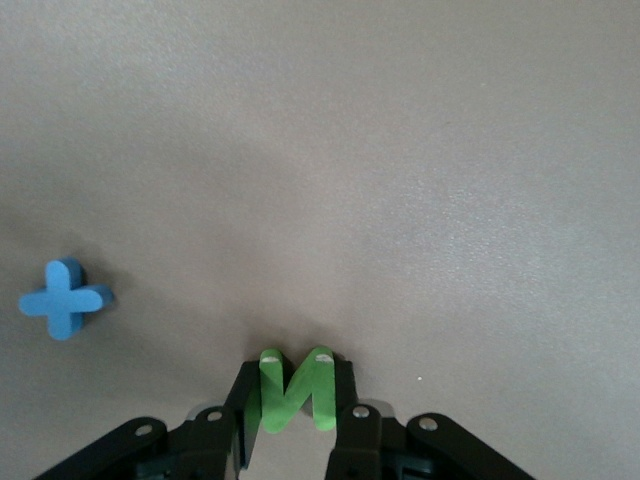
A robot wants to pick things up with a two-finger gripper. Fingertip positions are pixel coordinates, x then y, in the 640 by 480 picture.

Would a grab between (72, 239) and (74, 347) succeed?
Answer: Yes

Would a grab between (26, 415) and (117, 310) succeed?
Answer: No

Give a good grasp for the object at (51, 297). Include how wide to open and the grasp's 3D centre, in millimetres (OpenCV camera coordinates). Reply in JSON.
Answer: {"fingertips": [[23, 255], [119, 336]], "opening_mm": 47, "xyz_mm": [-97, 21, 149]}

